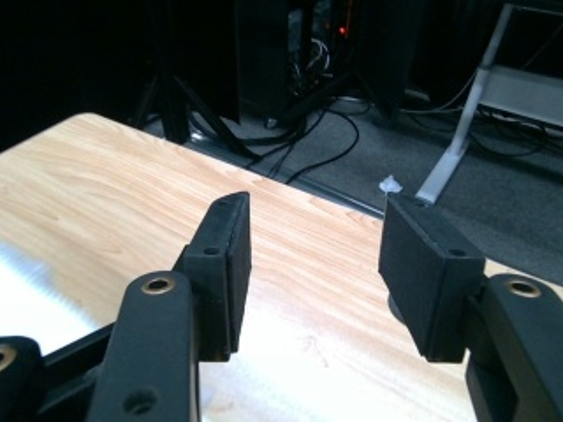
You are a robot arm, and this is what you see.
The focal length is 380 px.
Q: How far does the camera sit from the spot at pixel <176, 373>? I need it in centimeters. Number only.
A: 5.0
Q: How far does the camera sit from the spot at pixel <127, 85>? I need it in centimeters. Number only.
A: 144.5
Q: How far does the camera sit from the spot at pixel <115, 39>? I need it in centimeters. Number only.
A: 132.8
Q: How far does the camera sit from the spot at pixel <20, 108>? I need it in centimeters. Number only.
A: 115.9
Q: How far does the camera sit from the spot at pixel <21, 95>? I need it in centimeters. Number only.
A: 115.2
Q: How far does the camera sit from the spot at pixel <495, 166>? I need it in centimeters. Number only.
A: 153.0
